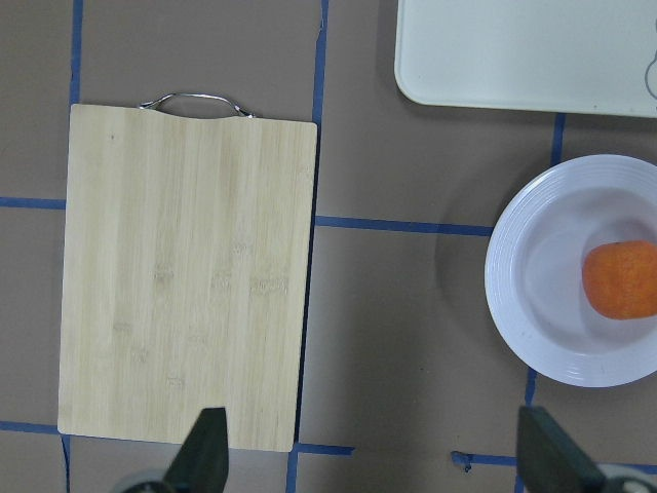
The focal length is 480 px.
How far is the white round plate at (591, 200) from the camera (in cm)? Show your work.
True size: about 21.3 cm
Edges: (571, 160), (571, 383)
Apparent size = 383 - 160 = 223 px
Distance = focal length * true size / apparent size = 480 * 21.3 / 223 = 45.8 cm
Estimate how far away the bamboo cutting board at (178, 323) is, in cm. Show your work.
True size: about 32.2 cm
Edges: (170, 441), (194, 119)
Apparent size = sqrt((194 - 170)^2 + (441 - 119)^2) = 323 px
Distance = focal length * true size / apparent size = 480 * 32.2 / 323 = 47.9 cm
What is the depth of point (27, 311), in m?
0.487
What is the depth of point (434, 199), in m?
0.477
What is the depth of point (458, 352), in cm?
49.0
